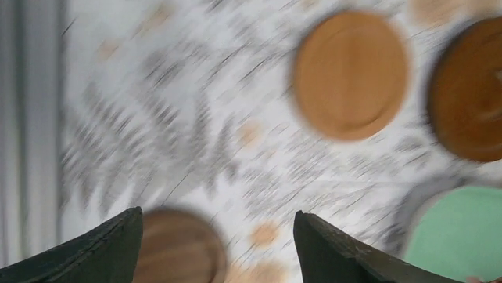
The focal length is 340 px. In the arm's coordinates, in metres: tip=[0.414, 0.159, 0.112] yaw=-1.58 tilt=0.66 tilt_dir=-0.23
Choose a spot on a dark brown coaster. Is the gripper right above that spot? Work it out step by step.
Dark brown coaster: pixel (492, 80)
Spot straight below the gripper: (198, 173)
Offset right in the picture ≈ 0.225 m
Offset up in the picture ≈ 0.067 m
Picture right, in the arm's axes = (cos(yaw), sin(yaw)) = (cos(-1.58), sin(-1.58)) = (-0.009, -1.000)
Picture up, in the arm's axes = (-sin(yaw), cos(yaw)) = (1.000, -0.009)
Move = offset right × picture right + offset up × picture up = 0.225 × (-0.009, -1.000) + 0.067 × (1.000, -0.009) = (0.065, -0.226) m
New position = tip + move = (0.414, 0.159) + (0.065, -0.226) = (0.479, -0.067) m
Distance to move = √(0.065² + (-0.226)²) = 0.235 m
Lined up (within 0.02 m)? 0.235 ≥ 0.02, so no
